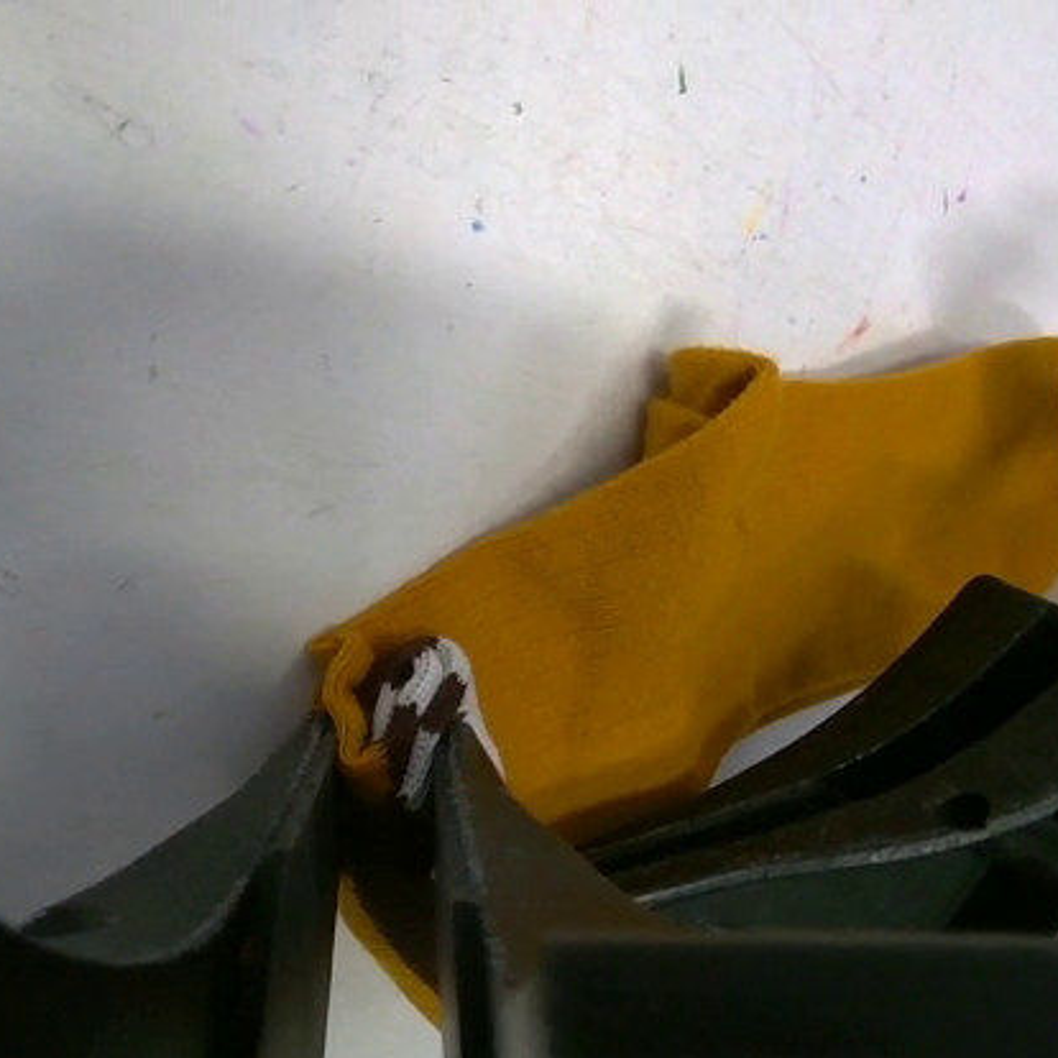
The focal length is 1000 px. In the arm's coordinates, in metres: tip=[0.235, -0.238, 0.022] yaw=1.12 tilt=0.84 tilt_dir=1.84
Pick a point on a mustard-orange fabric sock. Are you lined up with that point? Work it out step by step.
Mustard-orange fabric sock: at (796, 525)
Spot straight below the gripper: (386, 736)
Offset right in the picture ≈ 0.111 m
Offset up in the picture ≈ 0.012 m
Picture right, in the arm's axes = (cos(yaw), sin(yaw)) = (cos(1.12), sin(1.12)) = (0.436, 0.900)
Picture up, in the arm's axes = (-sin(yaw), cos(yaw)) = (-0.900, 0.436)
Move = offset right * picture right + offset up * picture up = 0.111 * (0.436, 0.900) + 0.012 * (-0.900, 0.436) = (0.038, 0.105) m
Target = tip + move = (0.235, -0.238) + (0.038, 0.105) = (0.273, -0.133) m
Length of the move = sqrt(0.038^2 + 0.105^2) = 0.112 m
Lined up (within 0.02 m)? 0.112 >= 0.02, so no
